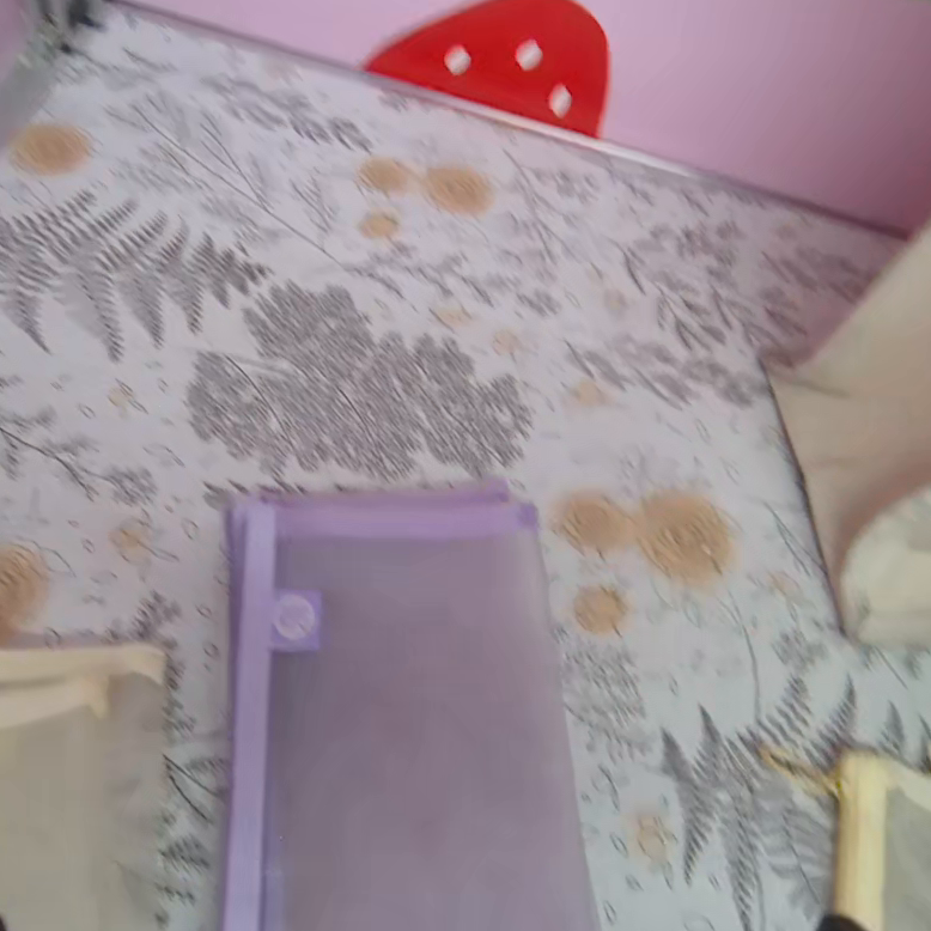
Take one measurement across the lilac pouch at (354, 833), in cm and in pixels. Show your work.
Real size ~ 11.7 cm
Opposite edges: (227, 833), (578, 833)
Apparent size = 578 - 227 = 351 px
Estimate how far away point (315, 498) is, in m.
0.33
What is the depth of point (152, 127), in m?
0.43
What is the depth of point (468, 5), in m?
0.43
